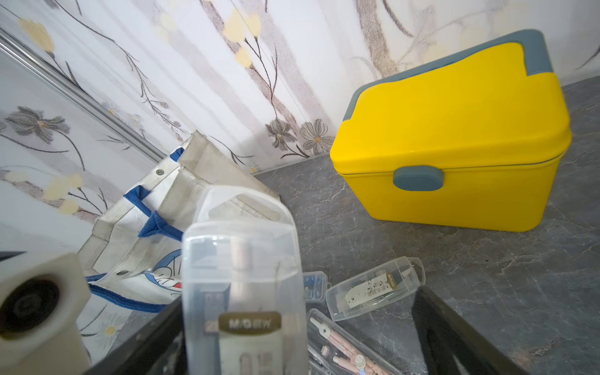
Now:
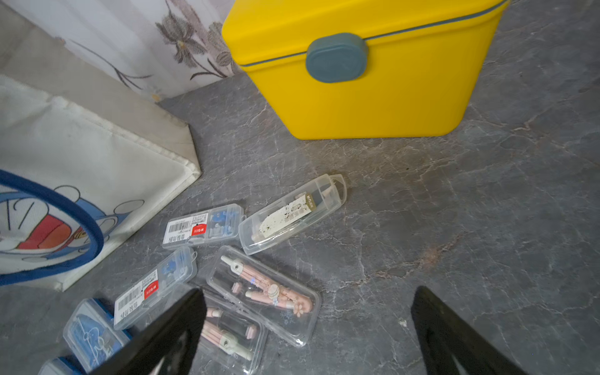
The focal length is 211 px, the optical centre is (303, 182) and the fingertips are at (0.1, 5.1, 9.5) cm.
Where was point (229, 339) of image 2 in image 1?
out of view
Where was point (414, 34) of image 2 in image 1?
[485, 169]
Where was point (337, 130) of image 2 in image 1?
[414, 217]
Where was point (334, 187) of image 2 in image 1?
[413, 269]
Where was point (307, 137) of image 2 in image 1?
[384, 219]
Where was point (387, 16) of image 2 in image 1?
[461, 159]
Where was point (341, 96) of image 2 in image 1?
[420, 198]
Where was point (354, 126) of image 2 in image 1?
[430, 217]
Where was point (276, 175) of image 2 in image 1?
[355, 249]
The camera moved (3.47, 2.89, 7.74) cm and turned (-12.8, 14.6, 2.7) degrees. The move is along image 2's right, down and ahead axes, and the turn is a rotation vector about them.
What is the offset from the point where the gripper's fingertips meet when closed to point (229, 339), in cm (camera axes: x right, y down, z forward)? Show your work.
Match in image 1: out of view, so can't triangulate
Estimated depth ≈ 22.1 cm
Right of the camera ≈ -7.8 cm
Down from the camera ≈ 15.4 cm
Offset = (right, down, depth) - fingertips = (-7.8, 15.4, 22.1) - (0.1, 5.1, 9.5) = (-7.9, 10.3, 12.6) cm
Between the fingers? no
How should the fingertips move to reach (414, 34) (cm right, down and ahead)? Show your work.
Match in image 1: (485, 169)
Lens distortion: small, but non-square pixels can throw off triangulation
Estimated depth ≈ 13.9 cm
Right of the camera ≈ 7.3 cm
Down from the camera ≈ -9.1 cm
Offset = (right, down, depth) - fingertips = (7.3, -9.1, 13.9) - (0.1, 5.1, 9.5) = (7.2, -14.2, 4.4) cm
Between the fingers? no
